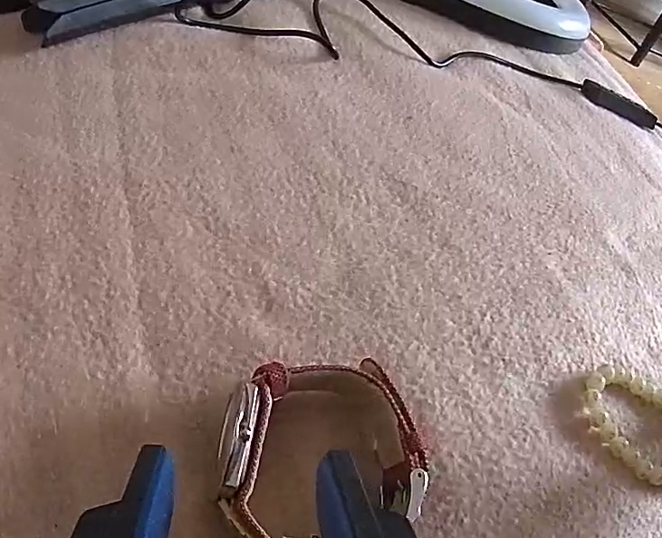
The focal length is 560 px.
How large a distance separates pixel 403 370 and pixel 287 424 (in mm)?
44

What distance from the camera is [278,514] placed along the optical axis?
0.138m

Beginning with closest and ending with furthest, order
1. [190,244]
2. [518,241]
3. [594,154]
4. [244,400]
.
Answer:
[244,400] < [190,244] < [518,241] < [594,154]

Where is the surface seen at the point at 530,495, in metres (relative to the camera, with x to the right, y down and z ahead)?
(0.067, 0.071, 0.163)

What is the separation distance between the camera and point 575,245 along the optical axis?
9.72 inches

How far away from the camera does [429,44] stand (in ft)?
1.061

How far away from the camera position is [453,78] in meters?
0.306

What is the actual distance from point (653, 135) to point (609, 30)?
1.548 m

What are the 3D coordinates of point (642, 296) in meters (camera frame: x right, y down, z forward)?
(0.154, 0.010, 0.244)

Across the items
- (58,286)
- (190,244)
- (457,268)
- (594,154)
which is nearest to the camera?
(58,286)

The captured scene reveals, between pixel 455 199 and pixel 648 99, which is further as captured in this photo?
pixel 648 99

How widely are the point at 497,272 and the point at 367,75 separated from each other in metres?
0.125

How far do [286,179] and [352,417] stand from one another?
0.097 meters

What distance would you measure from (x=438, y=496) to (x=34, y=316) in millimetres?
132

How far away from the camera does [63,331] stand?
14.9 cm

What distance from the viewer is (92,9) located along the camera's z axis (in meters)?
0.227

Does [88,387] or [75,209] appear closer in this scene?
[88,387]

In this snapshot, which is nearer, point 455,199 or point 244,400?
point 244,400

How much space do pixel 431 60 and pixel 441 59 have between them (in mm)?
13

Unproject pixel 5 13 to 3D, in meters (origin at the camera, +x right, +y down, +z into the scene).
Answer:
(-0.163, -0.141, 0.237)

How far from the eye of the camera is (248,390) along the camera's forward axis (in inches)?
5.35

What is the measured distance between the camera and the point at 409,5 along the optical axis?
13.93 inches

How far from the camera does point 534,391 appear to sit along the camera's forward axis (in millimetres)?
189
